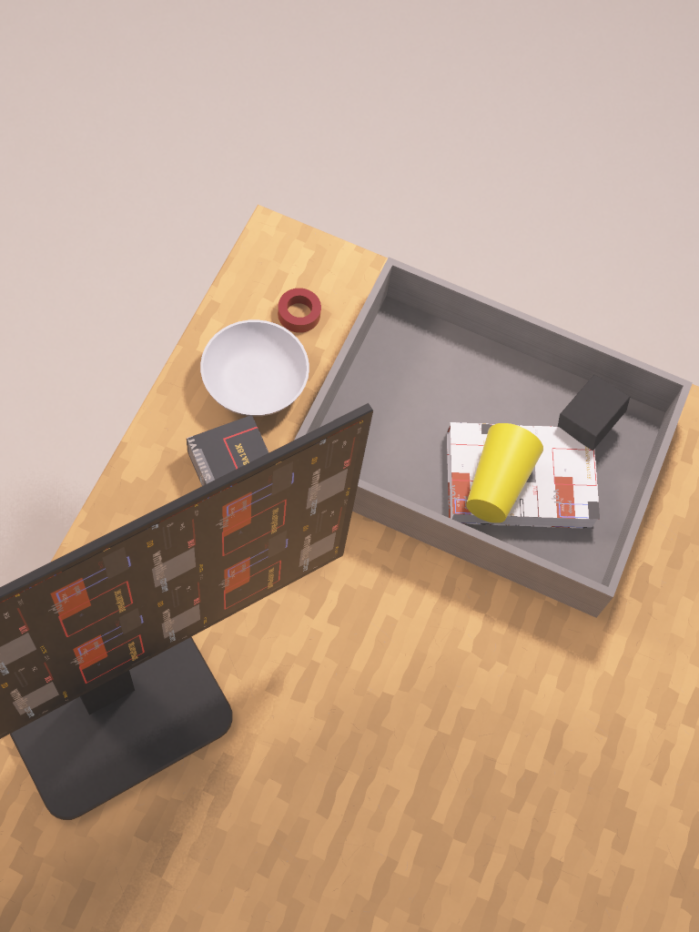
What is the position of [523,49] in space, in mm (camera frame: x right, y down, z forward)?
(392, -937, 2928)

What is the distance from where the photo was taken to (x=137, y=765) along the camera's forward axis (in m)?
1.393

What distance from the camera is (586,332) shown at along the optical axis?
263.2cm

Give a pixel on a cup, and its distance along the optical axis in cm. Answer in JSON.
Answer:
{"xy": [502, 471], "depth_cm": 147.4}

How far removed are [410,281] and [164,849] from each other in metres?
0.732

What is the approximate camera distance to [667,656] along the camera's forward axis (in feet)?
4.923

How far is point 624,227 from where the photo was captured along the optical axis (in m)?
2.746

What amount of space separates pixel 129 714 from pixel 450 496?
451 millimetres

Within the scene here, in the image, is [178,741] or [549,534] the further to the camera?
[549,534]

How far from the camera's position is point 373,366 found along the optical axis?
5.332 feet

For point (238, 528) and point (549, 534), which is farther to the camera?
point (549, 534)

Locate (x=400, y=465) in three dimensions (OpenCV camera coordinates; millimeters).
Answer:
(61, -1, 1571)

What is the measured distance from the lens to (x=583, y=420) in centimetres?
154.5

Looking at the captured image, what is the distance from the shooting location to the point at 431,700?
4.783 ft

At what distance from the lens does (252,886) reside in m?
1.361

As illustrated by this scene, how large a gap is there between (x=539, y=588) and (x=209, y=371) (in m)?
0.474

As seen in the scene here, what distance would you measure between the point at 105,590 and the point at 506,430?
578 mm

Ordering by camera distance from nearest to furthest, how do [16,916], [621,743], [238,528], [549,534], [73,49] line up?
[238,528]
[16,916]
[621,743]
[549,534]
[73,49]
